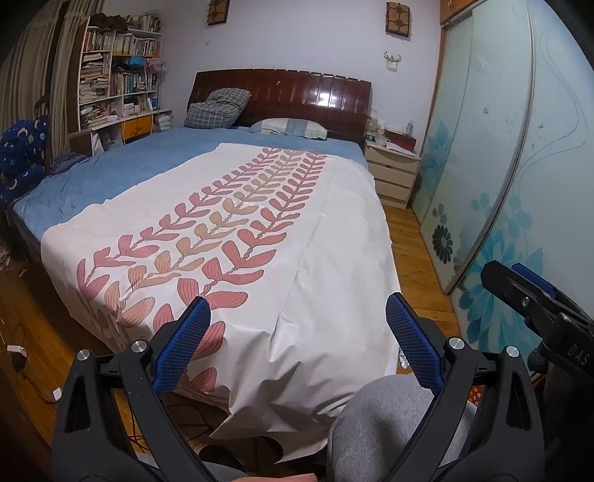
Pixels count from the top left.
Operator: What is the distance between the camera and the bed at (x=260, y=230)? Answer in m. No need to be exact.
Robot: Roughly 0.52 m.
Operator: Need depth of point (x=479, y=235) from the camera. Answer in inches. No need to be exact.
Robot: Roughly 34 in.
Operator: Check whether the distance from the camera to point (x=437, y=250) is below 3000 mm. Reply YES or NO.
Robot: YES.
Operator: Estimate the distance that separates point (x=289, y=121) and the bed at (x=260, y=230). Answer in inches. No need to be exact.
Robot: Roughly 63 in.
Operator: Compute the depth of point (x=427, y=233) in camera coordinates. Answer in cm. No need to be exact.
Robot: Roughly 149 cm.
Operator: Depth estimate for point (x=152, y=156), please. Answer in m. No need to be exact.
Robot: Roughly 1.00 m.
